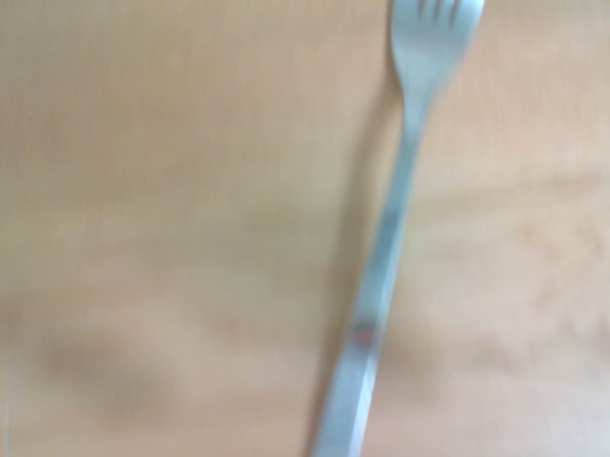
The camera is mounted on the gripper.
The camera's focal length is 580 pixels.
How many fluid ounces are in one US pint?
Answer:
16 US fluid ounces
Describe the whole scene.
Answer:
A silver metal fork lies on a light wooden surface, with its tines at the top and its handle running down to the bottom edge. There is a small reddish mark on the handle. The picture is blurry, and the rest of the surface looks mostly empty.
Find the distance between point (586, 26) and the camera.
Answer:
19.9 cm
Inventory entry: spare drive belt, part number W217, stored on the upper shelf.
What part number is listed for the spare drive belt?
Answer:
The spare drive belt's part number is W217.
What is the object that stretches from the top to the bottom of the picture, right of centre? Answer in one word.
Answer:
Fork
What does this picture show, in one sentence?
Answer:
It shows a blurry view of a silver fork lying on a light wooden surface.
